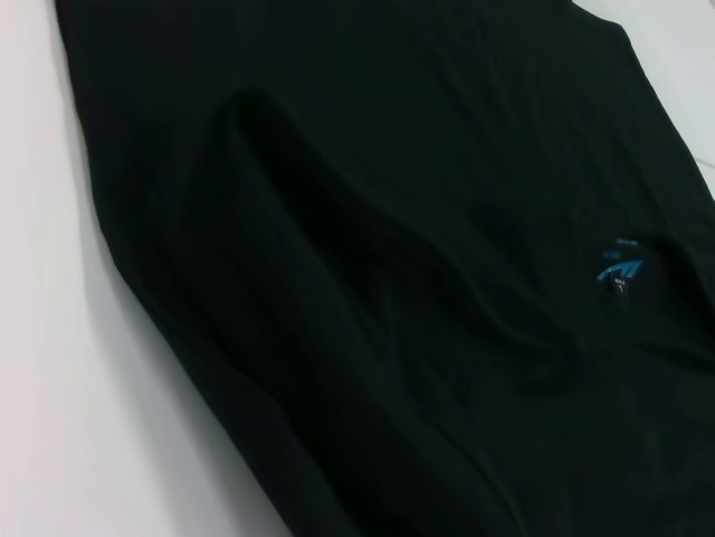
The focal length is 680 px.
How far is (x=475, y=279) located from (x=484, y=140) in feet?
0.36

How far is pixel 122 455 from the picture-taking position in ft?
0.59

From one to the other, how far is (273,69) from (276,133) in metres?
0.04

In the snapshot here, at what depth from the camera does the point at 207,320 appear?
0.696 ft

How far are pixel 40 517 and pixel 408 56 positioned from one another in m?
0.29

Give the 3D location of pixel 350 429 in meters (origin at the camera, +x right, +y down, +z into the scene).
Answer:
(0.000, 0.049, 0.214)

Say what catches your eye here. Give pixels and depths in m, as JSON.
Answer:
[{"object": "neck label", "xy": [617, 269], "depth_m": 0.387}, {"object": "black shirt", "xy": [392, 280], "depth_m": 0.272}]

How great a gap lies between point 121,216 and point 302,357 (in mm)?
72

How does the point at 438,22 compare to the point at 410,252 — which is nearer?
the point at 410,252

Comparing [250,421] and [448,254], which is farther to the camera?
[448,254]

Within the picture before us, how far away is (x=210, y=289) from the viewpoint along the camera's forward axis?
0.21m

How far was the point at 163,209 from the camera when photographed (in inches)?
8.57

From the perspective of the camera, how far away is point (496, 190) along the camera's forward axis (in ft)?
1.16

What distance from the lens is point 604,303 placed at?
35.7cm

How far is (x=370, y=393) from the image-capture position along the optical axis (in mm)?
216

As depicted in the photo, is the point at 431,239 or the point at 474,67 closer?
the point at 431,239

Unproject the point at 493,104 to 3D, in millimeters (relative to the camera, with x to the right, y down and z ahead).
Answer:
(84, -98, 399)

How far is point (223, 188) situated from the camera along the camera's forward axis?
0.757ft
